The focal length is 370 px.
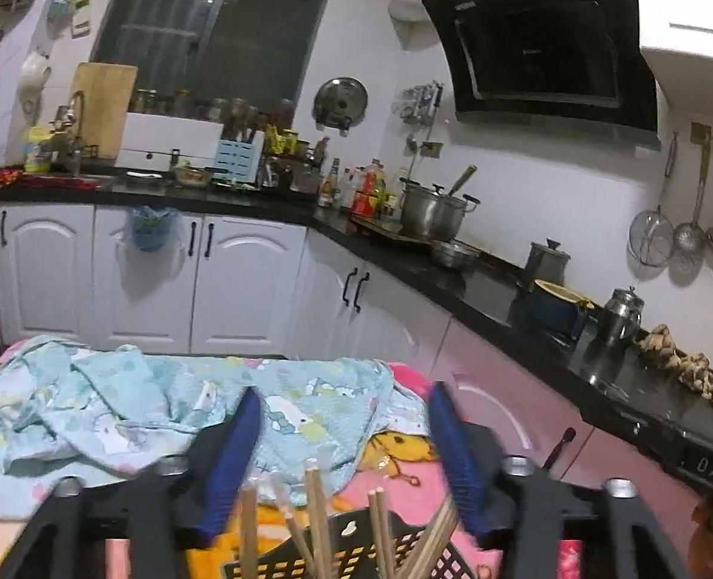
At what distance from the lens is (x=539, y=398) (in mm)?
574

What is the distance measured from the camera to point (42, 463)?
26.8 cm

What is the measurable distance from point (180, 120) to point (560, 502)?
1.92 meters

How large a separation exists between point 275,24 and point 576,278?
1894mm

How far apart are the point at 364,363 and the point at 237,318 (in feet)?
3.00

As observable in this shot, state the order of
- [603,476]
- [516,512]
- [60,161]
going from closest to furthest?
[516,512], [603,476], [60,161]

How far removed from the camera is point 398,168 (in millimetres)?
1876

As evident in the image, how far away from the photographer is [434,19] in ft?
3.93

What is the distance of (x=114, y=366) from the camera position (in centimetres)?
42.1

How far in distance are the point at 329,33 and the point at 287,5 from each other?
30.0 cm

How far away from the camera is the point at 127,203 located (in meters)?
1.07

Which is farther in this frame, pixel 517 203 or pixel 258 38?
pixel 258 38

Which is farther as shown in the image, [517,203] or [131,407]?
[517,203]

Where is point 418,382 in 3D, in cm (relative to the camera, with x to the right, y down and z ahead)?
(12.6, 18.6, 72.5)

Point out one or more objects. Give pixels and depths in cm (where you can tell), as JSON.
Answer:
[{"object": "light blue patterned cloth", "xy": [130, 406], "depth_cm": 37.9}, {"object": "black counter", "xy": [490, 286]}]

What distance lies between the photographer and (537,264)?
100.7cm

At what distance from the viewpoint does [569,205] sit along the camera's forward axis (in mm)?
1074

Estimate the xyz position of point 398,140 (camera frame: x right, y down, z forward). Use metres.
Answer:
(0.233, -0.806, 1.885)
